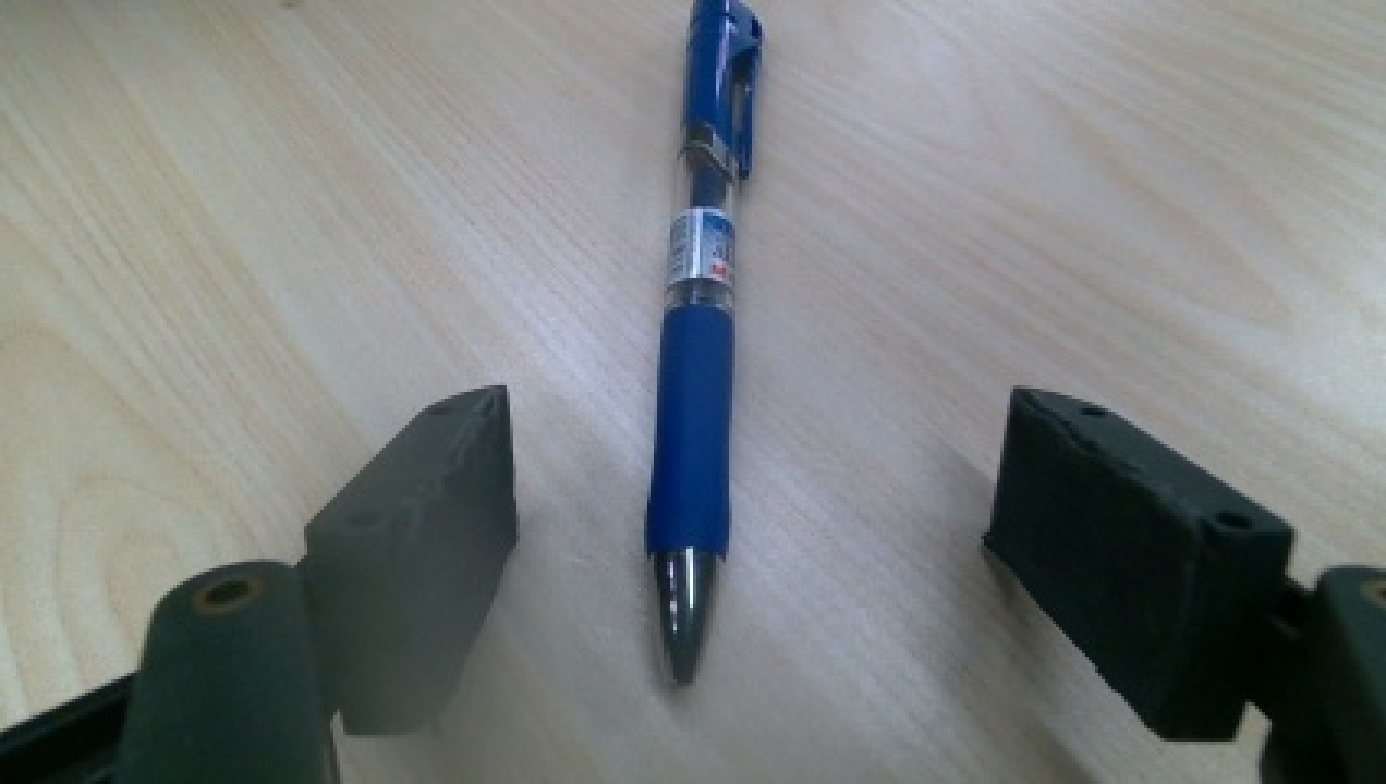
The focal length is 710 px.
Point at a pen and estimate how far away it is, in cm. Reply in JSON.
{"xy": [691, 501], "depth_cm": 9.8}
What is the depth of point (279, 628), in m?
0.053
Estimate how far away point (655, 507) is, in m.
0.100
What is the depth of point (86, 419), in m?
0.115
